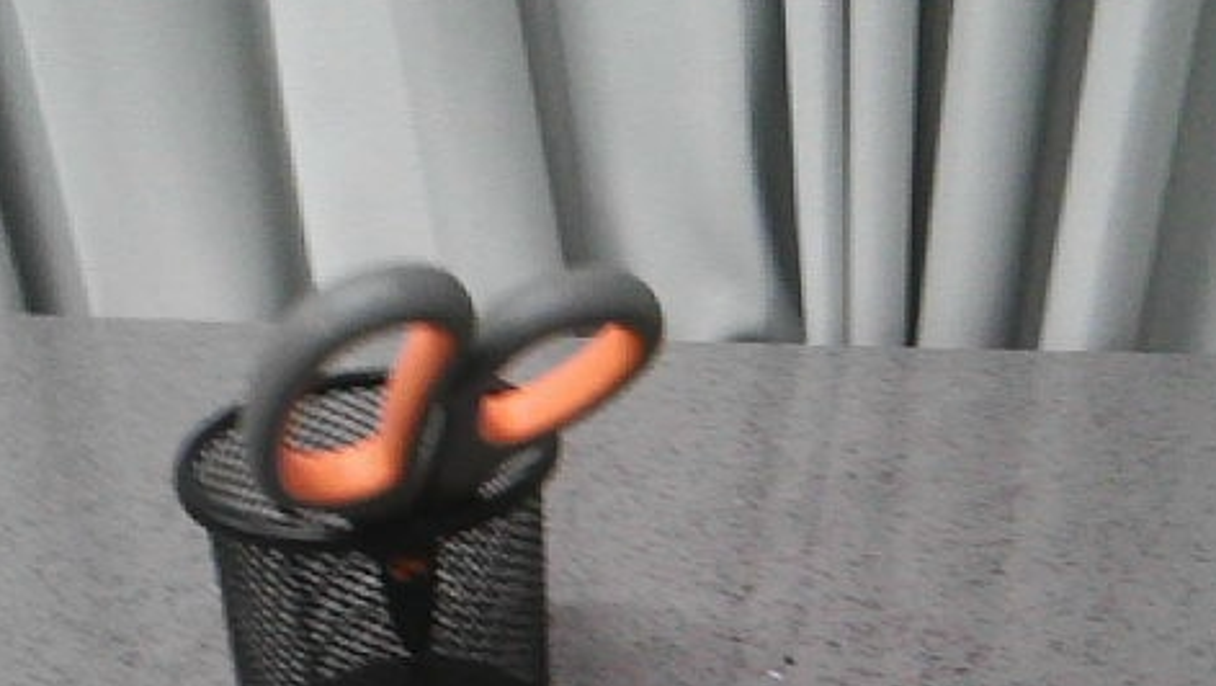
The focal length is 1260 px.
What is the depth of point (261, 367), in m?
0.211
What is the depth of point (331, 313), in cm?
19.9
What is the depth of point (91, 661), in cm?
38.3
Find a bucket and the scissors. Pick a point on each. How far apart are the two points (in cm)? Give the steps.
Bucket: at (382, 633), depth ≈ 27.7 cm
Scissors: at (441, 388), depth ≈ 22.8 cm
Gap in the image plane ≈ 5.4 cm
Depth gap = 27.7 - 22.8 = 4.9 cm
Straight-line distance = √(gap in the image plane² + depth gap²) = √(5.4² + 4.9²) = 7.3 cm
